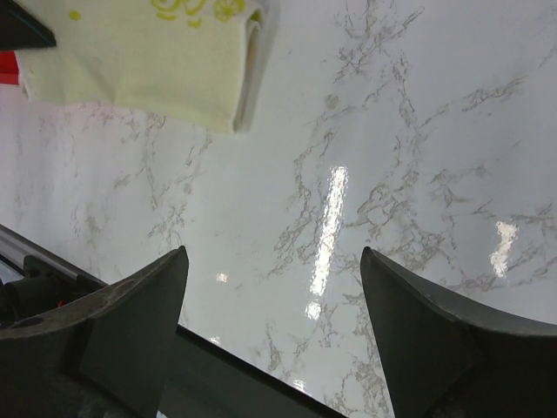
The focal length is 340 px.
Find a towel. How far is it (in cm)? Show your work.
Position in the image: (175, 58)
Edges: (19, 66), (252, 66)
Size in the image = 252 − 19 = 233 px
True size ≈ 23.2 cm
Depth = focal length × true size ÷ size in the image = 340 × 23.2 ÷ 233 = 33.9 cm
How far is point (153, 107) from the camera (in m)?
0.38
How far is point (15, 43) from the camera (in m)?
0.30
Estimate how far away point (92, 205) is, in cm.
49.7
